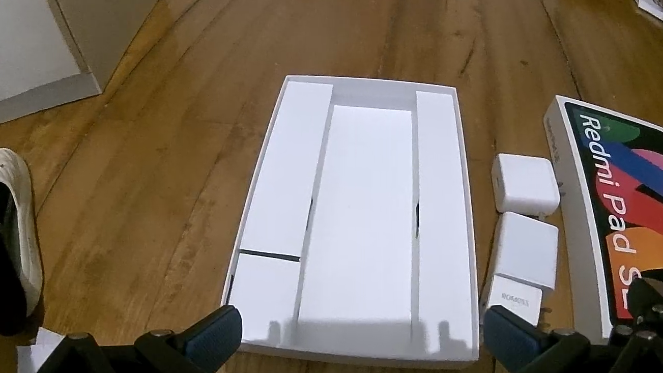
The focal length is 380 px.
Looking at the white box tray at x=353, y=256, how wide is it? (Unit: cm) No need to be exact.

Around 17 centimeters, I'd say.

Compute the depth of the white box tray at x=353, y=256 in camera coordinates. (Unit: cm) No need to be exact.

It's roughly 30 centimeters from the lens.

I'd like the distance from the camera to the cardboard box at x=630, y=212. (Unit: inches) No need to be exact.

Roughly 11 inches.

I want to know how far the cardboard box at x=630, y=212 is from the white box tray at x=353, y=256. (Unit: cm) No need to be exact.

Just about 25 centimeters.

